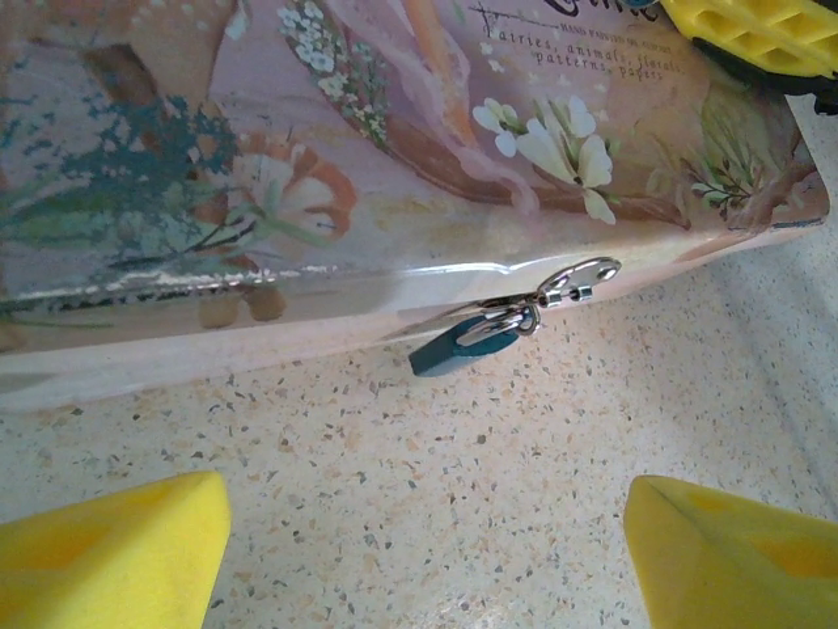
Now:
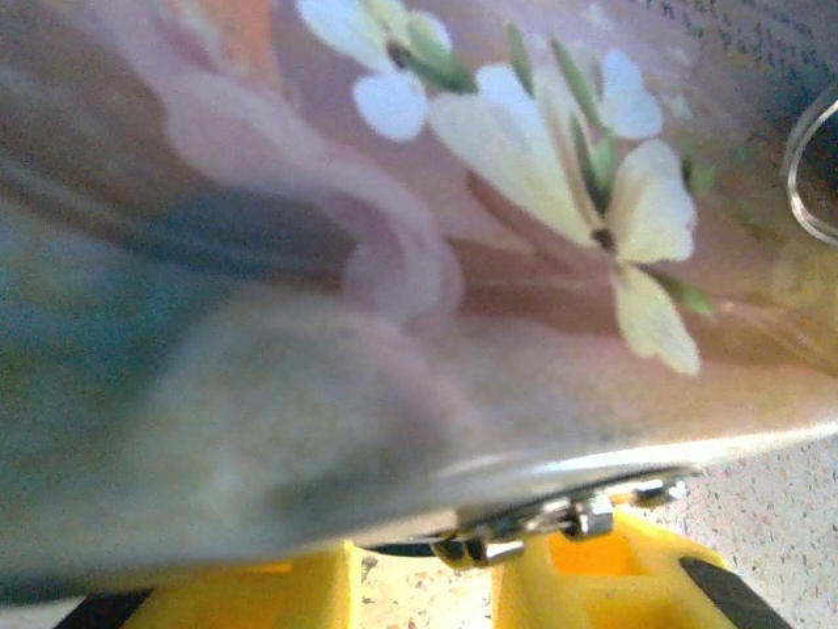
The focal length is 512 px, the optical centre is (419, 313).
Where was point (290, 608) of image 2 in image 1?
on the gripper
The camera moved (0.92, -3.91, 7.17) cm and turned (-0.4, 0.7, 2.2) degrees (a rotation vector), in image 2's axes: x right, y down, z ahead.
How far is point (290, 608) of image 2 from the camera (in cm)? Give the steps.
In image 1: it moves with the camera, so can't triangulate
Estimated depth ≈ 5.3 cm
